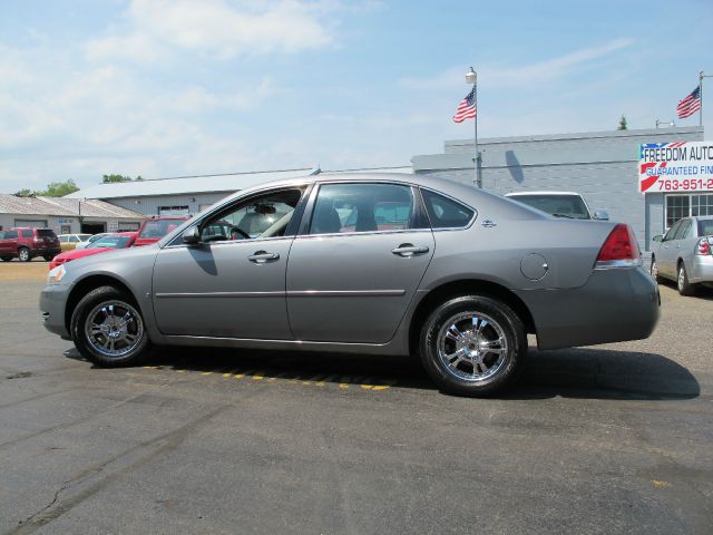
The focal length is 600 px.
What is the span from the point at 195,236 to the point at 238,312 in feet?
2.53

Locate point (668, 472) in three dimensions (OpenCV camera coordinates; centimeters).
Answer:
(162, 106, 311)

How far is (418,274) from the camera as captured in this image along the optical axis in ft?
14.5

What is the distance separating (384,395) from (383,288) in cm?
82

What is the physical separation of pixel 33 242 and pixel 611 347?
3200cm

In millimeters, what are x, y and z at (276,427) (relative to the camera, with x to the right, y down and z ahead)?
(-514, 1031, 3861)

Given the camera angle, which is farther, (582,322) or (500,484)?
(582,322)

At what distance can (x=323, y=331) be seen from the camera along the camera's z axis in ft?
15.5

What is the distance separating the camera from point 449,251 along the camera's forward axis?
4402mm

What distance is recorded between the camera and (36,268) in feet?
81.1

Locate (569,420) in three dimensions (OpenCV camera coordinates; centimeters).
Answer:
(140, 100, 392)

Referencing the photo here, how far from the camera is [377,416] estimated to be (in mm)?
4059

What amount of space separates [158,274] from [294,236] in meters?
1.32

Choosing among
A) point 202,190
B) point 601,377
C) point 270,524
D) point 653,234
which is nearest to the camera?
point 270,524

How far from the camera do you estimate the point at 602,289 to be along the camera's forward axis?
13.7ft

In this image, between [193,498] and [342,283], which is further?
[342,283]

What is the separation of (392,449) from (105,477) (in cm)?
156

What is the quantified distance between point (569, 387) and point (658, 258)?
9.41 m

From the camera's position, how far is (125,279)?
17.5 ft

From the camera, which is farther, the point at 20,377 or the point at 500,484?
the point at 20,377

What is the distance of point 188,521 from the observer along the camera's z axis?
269cm

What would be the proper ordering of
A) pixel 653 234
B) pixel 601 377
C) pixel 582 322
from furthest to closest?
pixel 653 234
pixel 601 377
pixel 582 322

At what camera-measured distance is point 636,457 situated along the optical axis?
3303 millimetres
